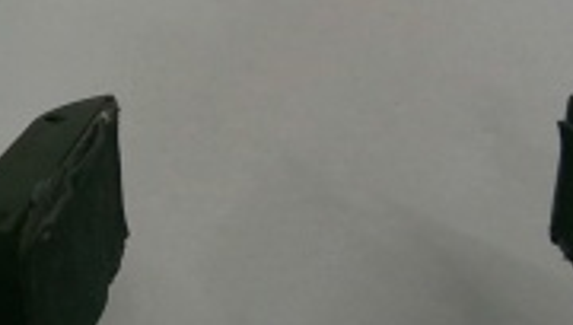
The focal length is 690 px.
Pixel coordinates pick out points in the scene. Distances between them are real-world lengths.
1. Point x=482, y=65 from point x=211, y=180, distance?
2.4 in
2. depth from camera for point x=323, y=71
5.6 in
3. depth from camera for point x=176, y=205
5.1 in
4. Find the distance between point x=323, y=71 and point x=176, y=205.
1.6 in
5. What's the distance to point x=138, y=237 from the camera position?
5.0 in
